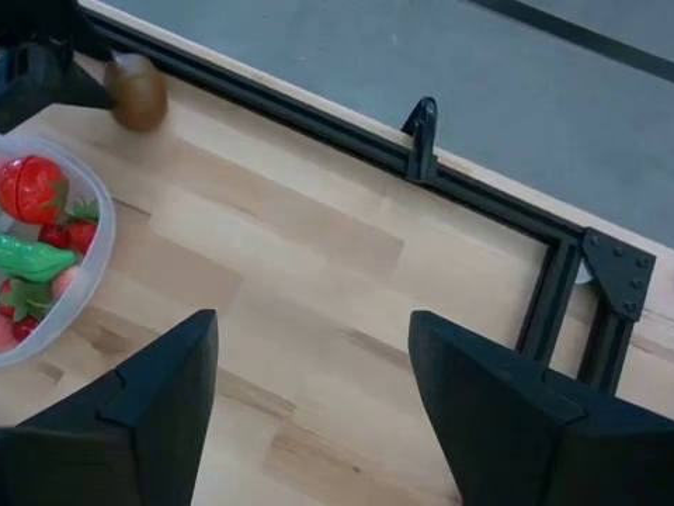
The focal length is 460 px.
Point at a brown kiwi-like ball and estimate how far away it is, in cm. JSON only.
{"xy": [134, 78], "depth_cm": 36.7}
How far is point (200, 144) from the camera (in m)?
0.410
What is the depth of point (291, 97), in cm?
40.9
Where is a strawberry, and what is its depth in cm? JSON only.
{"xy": [52, 232], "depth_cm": 36.0}
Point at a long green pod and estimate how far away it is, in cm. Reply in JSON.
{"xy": [34, 260], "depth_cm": 33.8}
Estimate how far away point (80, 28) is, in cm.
36.0
